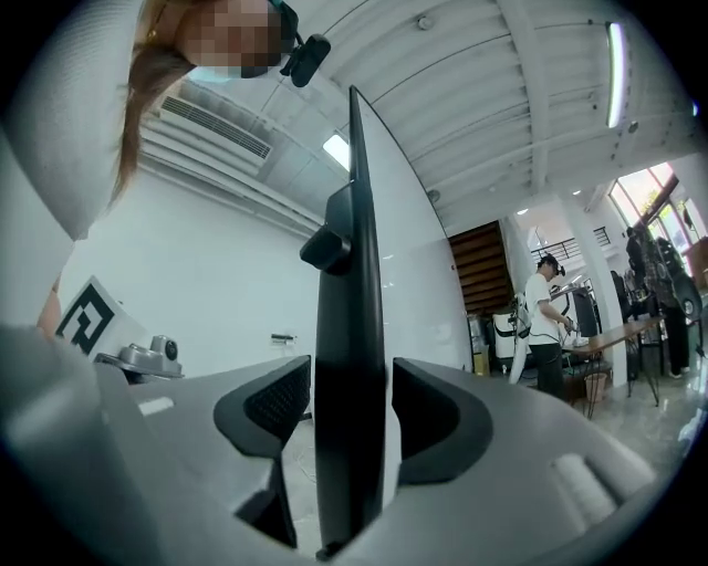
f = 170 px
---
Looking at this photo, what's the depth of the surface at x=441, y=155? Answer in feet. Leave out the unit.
4.5

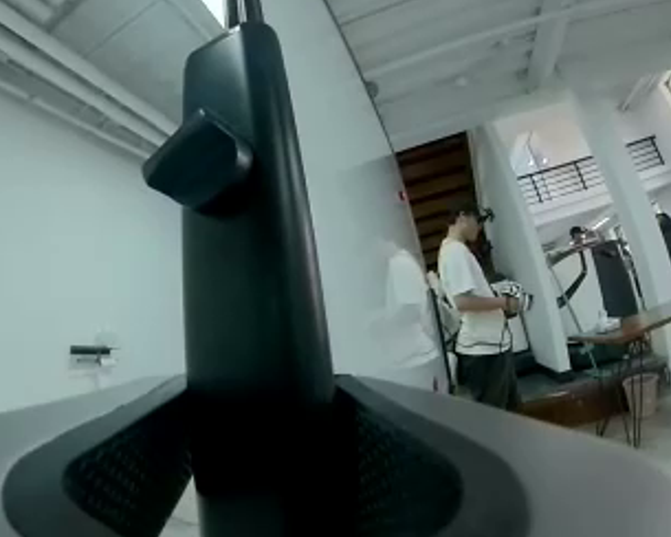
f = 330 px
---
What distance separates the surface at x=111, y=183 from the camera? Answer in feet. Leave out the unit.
5.7

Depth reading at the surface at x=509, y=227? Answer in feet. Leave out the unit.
9.8

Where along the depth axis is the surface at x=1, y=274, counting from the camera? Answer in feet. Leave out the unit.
3.4

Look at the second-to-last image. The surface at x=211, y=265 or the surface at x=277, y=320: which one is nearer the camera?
surface at x=211, y=265

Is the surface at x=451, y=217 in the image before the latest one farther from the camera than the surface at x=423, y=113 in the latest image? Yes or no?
No.

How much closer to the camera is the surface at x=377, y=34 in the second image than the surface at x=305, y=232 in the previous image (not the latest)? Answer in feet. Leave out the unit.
1.2

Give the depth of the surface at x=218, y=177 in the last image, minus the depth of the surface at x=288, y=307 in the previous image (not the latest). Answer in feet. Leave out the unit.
-5.6

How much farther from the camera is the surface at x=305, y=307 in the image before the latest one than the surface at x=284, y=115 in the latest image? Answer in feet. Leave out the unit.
6.2

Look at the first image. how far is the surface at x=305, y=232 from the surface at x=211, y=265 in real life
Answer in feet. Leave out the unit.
4.0

